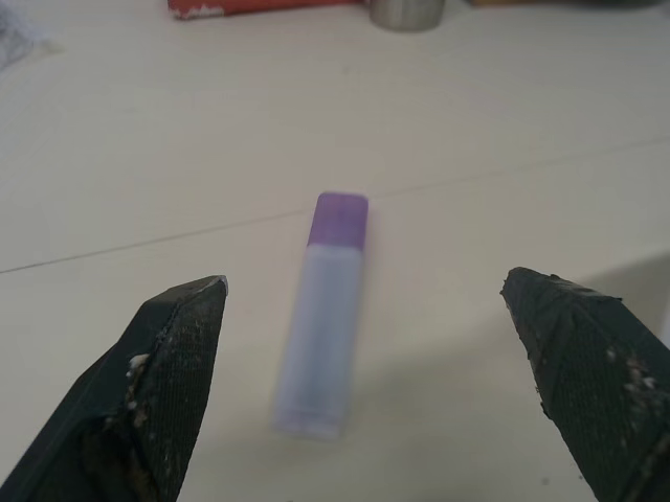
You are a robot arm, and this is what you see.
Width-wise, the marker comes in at 2.9 cm.
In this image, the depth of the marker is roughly 18.5 cm.
